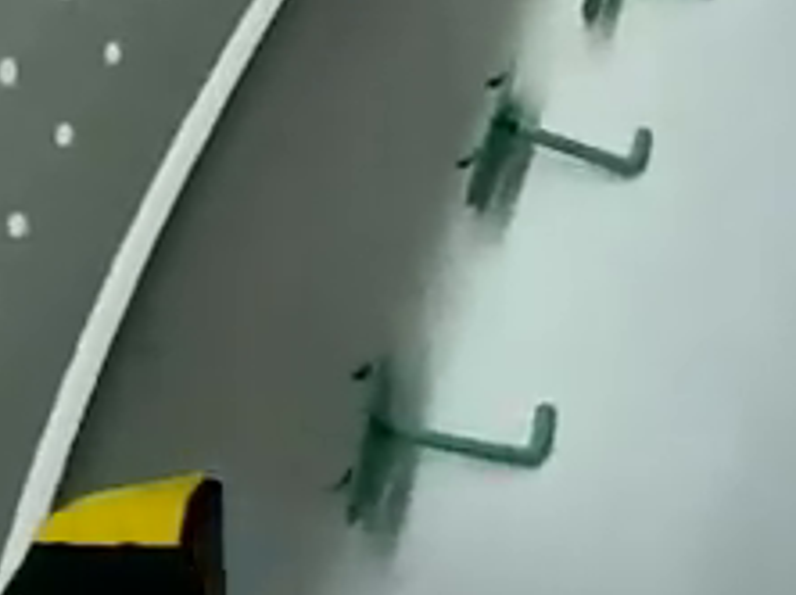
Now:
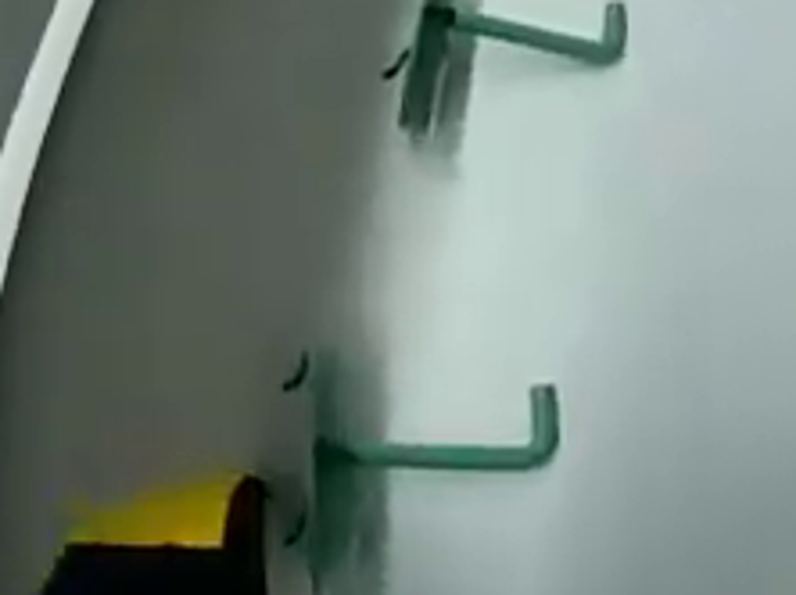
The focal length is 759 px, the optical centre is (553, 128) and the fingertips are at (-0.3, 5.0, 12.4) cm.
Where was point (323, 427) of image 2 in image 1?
[378, 408]
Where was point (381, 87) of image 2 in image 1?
[455, 173]
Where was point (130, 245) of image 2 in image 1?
[243, 261]
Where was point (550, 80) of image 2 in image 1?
[587, 182]
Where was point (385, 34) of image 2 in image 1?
[462, 133]
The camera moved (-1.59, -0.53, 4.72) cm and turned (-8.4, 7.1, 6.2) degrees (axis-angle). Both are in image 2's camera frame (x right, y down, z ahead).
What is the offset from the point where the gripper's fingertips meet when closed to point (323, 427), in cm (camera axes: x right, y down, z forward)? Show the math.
In image 1: (378, 408)
Lens distortion: significant, but it mostly cancels in the depth
Without the rotation = (378, 408) rotated by (8.4, -7.1, -6.2) degrees = (311, 316)
Shift in y = 316 - 427 = -111 px
Pixels from centre = 316 - 128 = 188 px
Depth = (focal length × move down - pixels from centre × move ahead) / shift = (759 × (-0.53) - 188 × 4.72) / (-111) = (-402.27 - 887.36) / (-111) = -1289.63 / (-111) = 11.6 cm
Right of the camera ≈ -3.9 cm
Down from the camera ≈ 5.0 cm
Offset = (right, down, depth) - fingertips = (-3.9, 5.0, 11.6) - (-0.3, 5.0, 12.4) = (-3.6, 0.0, -0.8) cm
Would the fingertips close on that exact spot? maybe
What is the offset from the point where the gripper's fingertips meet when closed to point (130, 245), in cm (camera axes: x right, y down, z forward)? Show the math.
In image 1: (243, 261)
Lens distortion: significant, but it mostly cancels in the depth
Without the rotation = (243, 261) rotated by (8.4, -7.1, -6.2) degrees = (145, 192)
Shift in y = 192 - 245 = -53 px
Pixels from centre = 192 - 128 = 64 px
Depth = (focal length × move down - pixels from centre × move ahead) / shift = (759 × (-0.53) - 64 × 4.72) / (-53) = (-402.27 - 302.08) / (-53) = -704.35 / (-53) = 13.3 cm
Right of the camera ≈ -8.4 cm
Down from the camera ≈ 2.3 cm
Offset = (right, down, depth) - fingertips = (-8.4, 2.3, 13.3) - (-0.3, 5.0, 12.4) = (-8.1, -2.7, 0.9) cm
Would the fingertips close on that exact spot? no
